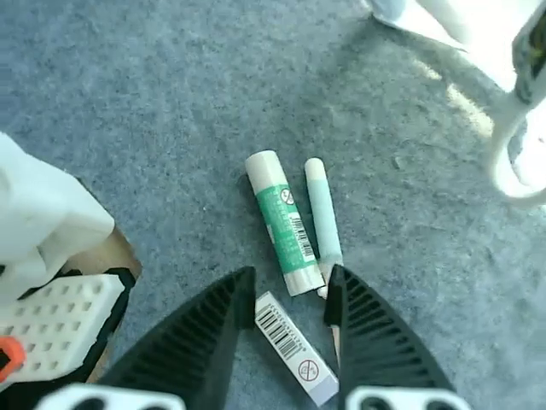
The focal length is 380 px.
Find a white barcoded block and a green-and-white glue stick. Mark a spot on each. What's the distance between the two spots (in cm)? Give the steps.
White barcoded block: pixel (290, 346), depth ~ 19.2 cm
Green-and-white glue stick: pixel (281, 218), depth ~ 20.5 cm
Gap across the image ~ 6.3 cm
Depth gap = 20.5 - 19.2 = 1.3 cm
Distance = sqrt(gap across the image**2 + depth gap**2) = sqrt(6.3**2 + 1.3**2) = 6.4 cm
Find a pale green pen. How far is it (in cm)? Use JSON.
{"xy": [320, 214], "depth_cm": 21.4}
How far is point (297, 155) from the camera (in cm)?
23.1
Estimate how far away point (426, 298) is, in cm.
21.0
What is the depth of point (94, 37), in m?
0.254
